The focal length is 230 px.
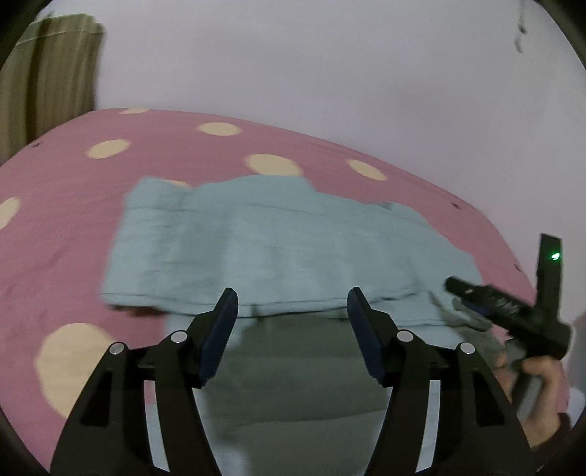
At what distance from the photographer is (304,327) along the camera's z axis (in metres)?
0.179

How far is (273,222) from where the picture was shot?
0.849ft

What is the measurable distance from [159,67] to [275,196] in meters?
0.659

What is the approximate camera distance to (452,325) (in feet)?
0.714

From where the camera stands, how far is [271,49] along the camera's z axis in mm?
457

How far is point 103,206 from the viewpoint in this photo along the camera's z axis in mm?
218

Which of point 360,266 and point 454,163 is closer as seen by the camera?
point 360,266

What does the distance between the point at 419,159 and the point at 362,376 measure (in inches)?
28.42

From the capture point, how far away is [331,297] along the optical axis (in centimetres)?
20.7

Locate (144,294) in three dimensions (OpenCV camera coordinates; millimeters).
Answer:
(-118, 45, 146)

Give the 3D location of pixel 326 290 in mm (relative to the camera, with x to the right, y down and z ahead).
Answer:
(32, 50, 211)

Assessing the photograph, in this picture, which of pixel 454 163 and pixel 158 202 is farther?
pixel 454 163

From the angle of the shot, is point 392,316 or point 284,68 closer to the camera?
point 392,316

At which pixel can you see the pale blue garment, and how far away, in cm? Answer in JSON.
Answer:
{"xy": [278, 238], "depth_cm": 24.3}

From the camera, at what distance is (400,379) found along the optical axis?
0.054 metres

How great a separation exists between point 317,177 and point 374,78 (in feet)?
1.292

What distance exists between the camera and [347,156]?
1.893 feet

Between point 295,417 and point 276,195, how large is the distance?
10.00 inches

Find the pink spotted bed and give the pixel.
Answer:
(73, 154)
